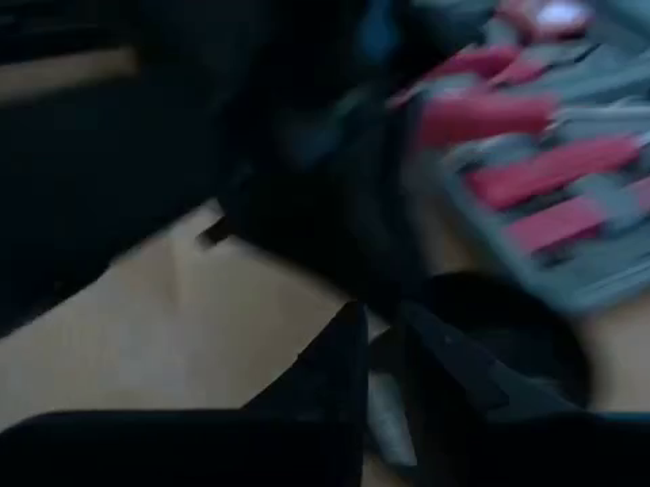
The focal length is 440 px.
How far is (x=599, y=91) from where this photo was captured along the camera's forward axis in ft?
0.840

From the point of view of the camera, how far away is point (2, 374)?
0.180 metres

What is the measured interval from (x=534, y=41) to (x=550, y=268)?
192mm

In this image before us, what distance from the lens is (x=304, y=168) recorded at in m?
0.108

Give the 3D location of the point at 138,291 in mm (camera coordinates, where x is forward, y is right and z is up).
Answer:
(203, -85, -22)

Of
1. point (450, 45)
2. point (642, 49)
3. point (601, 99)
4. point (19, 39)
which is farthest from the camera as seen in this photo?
point (19, 39)

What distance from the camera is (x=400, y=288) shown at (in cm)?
13.0

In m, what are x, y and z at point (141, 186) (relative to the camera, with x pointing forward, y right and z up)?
(0.063, -0.026, 0.008)

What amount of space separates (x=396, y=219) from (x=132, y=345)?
12.8 cm

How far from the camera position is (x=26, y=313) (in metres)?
0.066

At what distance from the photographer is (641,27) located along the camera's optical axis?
310 millimetres

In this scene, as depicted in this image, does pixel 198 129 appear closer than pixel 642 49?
Yes

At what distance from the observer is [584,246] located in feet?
0.673

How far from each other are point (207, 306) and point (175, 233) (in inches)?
1.94

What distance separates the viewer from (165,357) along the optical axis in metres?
0.183

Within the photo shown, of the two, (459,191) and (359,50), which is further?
(459,191)

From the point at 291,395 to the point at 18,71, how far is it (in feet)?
1.234
